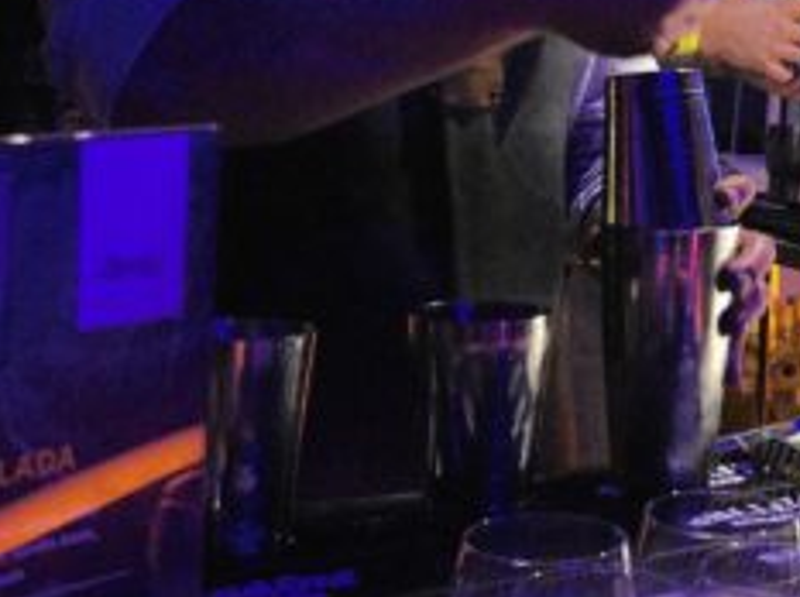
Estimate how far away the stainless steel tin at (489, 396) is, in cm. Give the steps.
Edge pixels: (471, 302), (492, 514)
Real size ≈ 14.6 cm
Apparent size = sqrt((492 - 471)^2 + (514 - 302)^2) = 213 px
Focal length ≈ 1750 px
Depth = focal length * real size / apparent size = 1750 * 14.6 / 213 = 120.0 cm
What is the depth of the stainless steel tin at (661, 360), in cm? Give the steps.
Edge pixels: (671, 231), (654, 493)
Real size ≈ 19.2 cm
Apparent size = sqrt((671 - 654)^2 + (493 - 231)^2) = 263 px
Depth = focal length * real size / apparent size = 1750 * 19.2 / 263 = 127.8 cm
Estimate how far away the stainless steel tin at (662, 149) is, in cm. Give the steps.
Edge pixels: (662, 67), (661, 231)
Real size ≈ 12.2 cm
Apparent size = sqrt((662 - 661)^2 + (231 - 67)^2) = 164 px
Depth = focal length * real size / apparent size = 1750 * 12.2 / 164 = 130.2 cm
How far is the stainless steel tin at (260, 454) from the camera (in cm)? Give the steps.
Edge pixels: (268, 320), (241, 558)
Real size ≈ 15.1 cm
Apparent size = sqrt((268 - 241)^2 + (558 - 320)^2) = 240 px
Depth = focal length * real size / apparent size = 1750 * 15.1 / 240 = 110.1 cm
